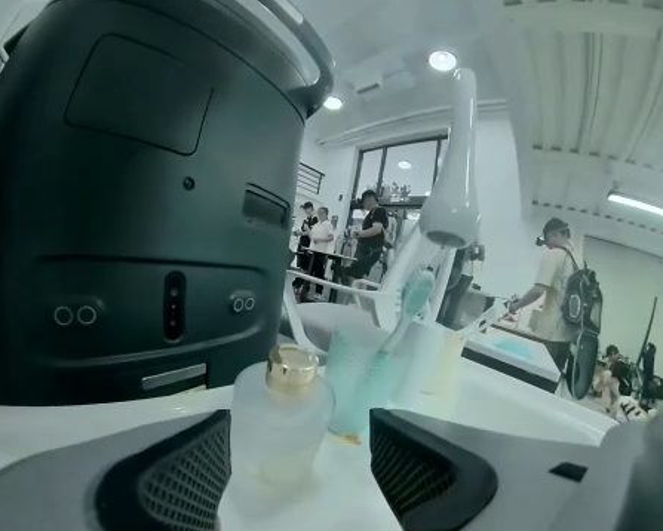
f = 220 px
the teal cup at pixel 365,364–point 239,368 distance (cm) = 26.9
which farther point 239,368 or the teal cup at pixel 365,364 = point 239,368
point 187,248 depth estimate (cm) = 24.4
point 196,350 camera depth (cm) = 26.3
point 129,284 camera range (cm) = 18.7
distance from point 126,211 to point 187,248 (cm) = 8.3
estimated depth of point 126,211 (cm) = 17.9
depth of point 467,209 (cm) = 9.5
